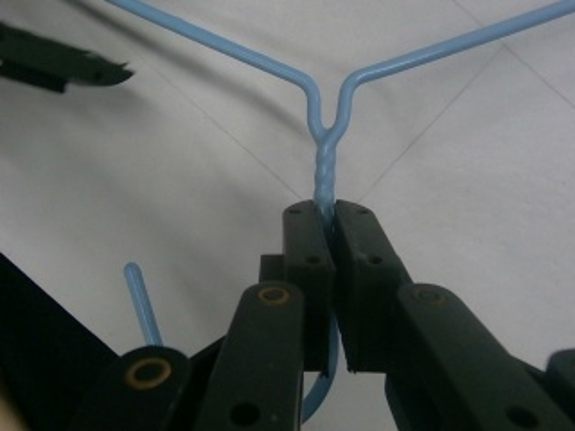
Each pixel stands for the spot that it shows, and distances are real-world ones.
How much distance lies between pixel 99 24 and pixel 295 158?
0.317 ft

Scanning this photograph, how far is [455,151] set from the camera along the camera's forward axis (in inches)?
5.86

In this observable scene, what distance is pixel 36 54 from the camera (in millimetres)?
123

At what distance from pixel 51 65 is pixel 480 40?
150 mm

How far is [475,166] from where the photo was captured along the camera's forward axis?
149 millimetres

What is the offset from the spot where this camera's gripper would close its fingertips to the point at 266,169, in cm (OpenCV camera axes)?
(-1.7, -2.7, 4.5)

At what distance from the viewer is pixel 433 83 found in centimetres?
14.6

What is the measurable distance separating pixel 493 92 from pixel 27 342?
0.925 feet

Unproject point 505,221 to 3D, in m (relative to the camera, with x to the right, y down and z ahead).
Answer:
(0.084, 0.002, 0.150)

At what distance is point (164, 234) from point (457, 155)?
122mm

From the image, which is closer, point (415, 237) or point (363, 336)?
point (363, 336)

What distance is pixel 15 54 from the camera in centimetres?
12.1

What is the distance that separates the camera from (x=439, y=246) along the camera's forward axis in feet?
0.505

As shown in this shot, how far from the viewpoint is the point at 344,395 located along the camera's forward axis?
0.167m

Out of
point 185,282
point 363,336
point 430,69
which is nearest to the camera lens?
point 363,336

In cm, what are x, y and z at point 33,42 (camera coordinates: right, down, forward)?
(-8.0, -5.5, 12.2)

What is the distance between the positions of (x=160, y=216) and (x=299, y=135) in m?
0.067

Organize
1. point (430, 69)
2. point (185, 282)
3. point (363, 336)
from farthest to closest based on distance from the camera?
point (185, 282) → point (430, 69) → point (363, 336)

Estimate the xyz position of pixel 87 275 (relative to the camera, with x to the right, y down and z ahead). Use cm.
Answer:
(-8.8, 2.7, 17.1)

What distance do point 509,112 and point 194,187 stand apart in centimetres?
12.5

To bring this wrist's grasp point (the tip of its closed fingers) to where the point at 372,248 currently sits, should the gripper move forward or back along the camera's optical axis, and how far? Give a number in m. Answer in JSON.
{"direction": "back", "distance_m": 0.031}

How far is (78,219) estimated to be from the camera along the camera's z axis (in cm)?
16.8

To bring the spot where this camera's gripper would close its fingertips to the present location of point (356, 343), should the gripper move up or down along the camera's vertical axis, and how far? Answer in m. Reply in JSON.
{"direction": "down", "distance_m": 0.017}

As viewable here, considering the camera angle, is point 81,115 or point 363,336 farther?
point 81,115

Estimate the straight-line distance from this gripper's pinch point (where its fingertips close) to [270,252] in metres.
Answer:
0.052

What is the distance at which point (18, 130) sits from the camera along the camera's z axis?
0.547 ft
